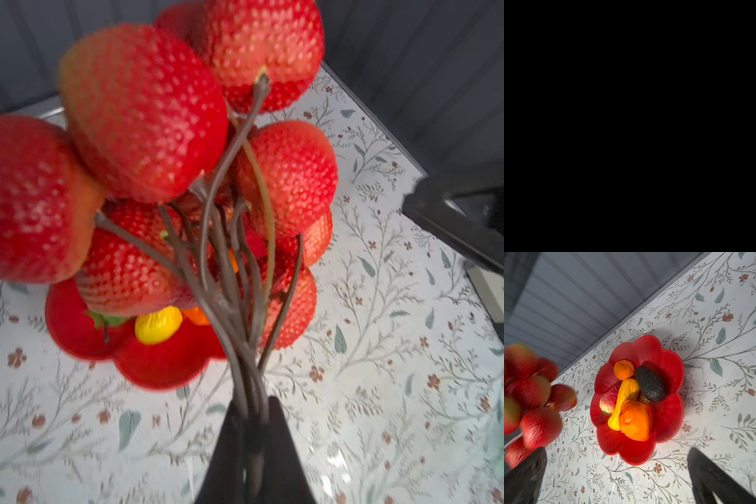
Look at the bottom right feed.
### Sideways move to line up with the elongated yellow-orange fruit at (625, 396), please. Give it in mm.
About 20 mm to the right, I think.

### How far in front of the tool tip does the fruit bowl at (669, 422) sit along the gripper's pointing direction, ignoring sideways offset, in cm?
Close to 12.9 cm.

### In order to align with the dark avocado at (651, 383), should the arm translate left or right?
I'd say right.

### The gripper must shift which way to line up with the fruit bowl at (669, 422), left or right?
From what I can see, right.

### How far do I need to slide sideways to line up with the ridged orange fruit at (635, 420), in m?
Maybe 0.035 m to the right.

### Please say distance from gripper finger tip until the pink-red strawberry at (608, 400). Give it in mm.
244 mm in a straight line.

